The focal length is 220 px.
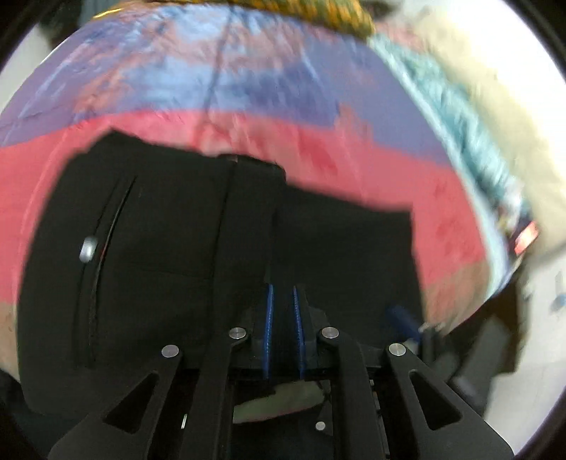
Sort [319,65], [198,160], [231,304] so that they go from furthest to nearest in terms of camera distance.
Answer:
1. [319,65]
2. [198,160]
3. [231,304]

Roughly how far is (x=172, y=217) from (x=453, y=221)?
460 millimetres

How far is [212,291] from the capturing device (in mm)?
108

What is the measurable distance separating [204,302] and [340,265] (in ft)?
0.41

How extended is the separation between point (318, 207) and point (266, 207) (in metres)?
0.09

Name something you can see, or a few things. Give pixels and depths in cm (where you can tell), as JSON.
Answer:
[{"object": "pants", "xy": [159, 229], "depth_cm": 11.2}, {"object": "metal button", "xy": [88, 247]}]

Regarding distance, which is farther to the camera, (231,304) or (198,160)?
(198,160)

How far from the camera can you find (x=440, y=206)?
328 millimetres

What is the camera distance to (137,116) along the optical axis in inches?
7.95

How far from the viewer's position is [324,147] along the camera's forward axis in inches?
10.65

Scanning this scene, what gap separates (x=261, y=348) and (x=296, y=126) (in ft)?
0.90

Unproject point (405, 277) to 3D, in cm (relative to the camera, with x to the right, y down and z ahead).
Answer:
(14.3, 5.0, 21.6)

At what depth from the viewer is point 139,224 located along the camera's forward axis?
4.38 inches

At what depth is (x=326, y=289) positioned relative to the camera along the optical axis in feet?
0.58

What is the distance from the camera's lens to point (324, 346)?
0.07 meters

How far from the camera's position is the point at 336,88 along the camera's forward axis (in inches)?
14.13

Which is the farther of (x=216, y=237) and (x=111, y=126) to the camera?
(x=111, y=126)

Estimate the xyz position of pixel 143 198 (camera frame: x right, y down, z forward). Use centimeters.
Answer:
(-8.5, -2.2, 11.7)
